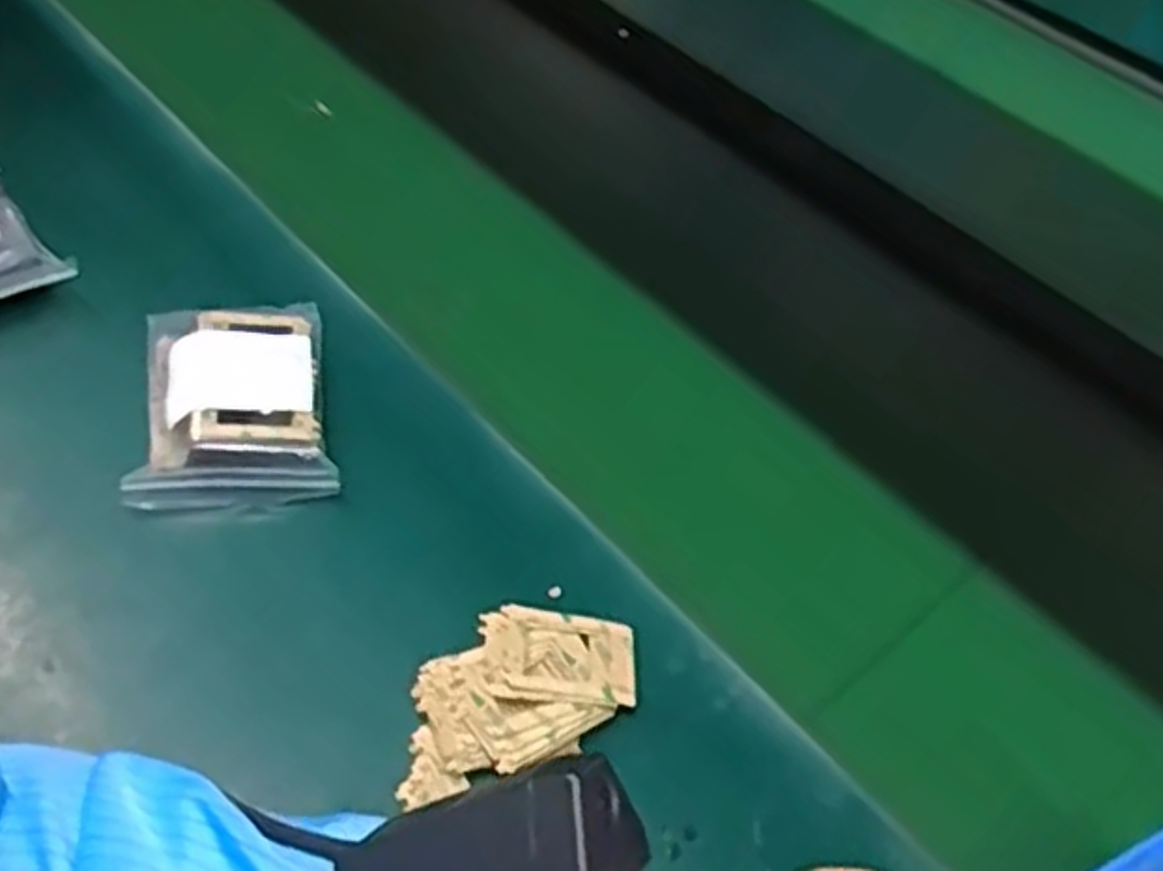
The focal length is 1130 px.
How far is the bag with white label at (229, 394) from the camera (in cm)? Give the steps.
Edge pixels: (120, 479), (340, 479)
Real size ~ 10.1 cm
Size in pixels = 340 - 120 = 220 px
Distance from the camera = focal length * real size / size in pixels = 1130 * 10.1 / 220 = 51.9 cm
